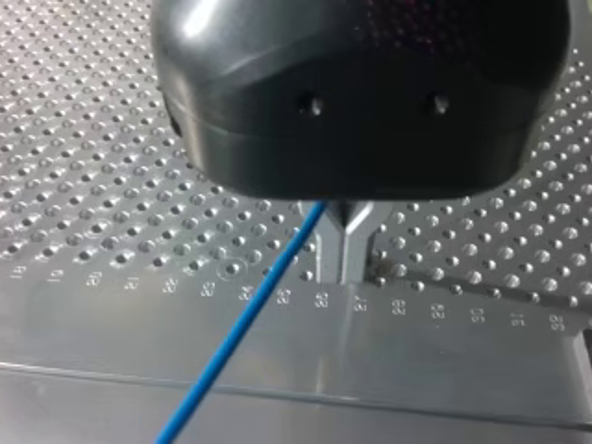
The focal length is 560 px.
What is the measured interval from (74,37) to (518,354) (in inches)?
15.91

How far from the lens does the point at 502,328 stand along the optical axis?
281 mm

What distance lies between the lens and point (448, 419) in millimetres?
247

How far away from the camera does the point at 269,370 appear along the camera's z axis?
0.261 meters

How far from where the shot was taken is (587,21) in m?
0.507

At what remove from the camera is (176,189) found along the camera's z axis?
344mm

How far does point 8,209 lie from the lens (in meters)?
0.328

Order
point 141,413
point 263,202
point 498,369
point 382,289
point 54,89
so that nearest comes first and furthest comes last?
point 141,413 → point 498,369 → point 382,289 → point 263,202 → point 54,89

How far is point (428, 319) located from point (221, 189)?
0.480 ft

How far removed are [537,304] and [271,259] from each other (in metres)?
0.142

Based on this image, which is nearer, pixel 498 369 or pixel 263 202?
pixel 498 369

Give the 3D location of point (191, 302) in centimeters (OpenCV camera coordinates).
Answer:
(-5.3, 4.1, 28.7)

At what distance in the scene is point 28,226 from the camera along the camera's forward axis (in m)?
0.320

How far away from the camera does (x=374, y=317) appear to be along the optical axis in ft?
0.932

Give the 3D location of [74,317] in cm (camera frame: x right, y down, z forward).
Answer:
(-11.0, 4.7, 27.9)

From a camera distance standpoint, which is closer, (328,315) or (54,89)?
(328,315)

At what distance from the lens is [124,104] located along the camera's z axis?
0.407 m

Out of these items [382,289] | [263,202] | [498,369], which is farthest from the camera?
[263,202]

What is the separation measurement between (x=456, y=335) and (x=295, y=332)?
3.15 inches

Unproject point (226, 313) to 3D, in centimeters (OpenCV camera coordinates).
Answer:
(-3.5, 4.6, 28.3)

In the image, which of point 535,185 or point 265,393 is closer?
point 265,393

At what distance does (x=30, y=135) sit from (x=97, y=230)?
0.337 ft

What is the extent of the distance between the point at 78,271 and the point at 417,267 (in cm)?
18.2
